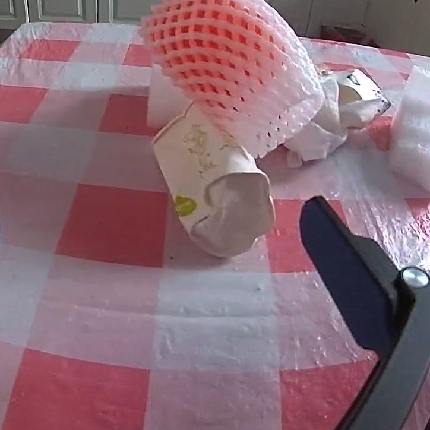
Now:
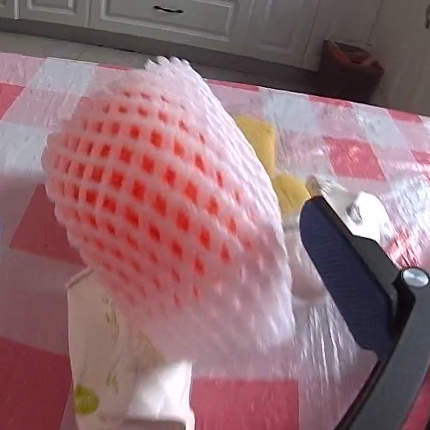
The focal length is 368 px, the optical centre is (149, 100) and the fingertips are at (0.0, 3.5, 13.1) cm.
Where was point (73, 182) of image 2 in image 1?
[169, 41]
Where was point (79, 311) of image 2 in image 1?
[167, 155]
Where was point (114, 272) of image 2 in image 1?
[204, 88]
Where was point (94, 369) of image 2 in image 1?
[188, 182]
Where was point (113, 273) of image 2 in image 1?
[203, 89]
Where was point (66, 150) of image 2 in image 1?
[157, 26]
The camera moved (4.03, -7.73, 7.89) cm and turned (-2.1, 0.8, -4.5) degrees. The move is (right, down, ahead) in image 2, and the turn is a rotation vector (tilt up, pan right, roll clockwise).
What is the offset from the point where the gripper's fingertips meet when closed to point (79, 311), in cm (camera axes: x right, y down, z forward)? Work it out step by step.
Same point in image 1: (167, 155)
Lens distortion: too large to triangulate
Depth by eye ~ 15.7 cm
Right of the camera ~ -3.4 cm
Down from the camera ~ 10.4 cm
From the fingertips = (right, down, depth) - fingertips = (-3.4, 10.4, 15.7) - (0.0, 3.5, 13.1) = (-3.4, 6.9, 2.6) cm
Would the fingertips close on that exact spot? no
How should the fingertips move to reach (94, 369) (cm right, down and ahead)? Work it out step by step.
Same point in image 1: (188, 182)
Lens distortion: too large to triangulate
Depth by eye ~ 12.7 cm
Right of the camera ~ -2.4 cm
Down from the camera ~ 11.7 cm
From the fingertips = (right, down, depth) - fingertips = (-2.4, 11.7, 12.7) - (0.0, 3.5, 13.1) = (-2.4, 8.2, -0.4) cm
Would the fingertips close on that exact spot? no
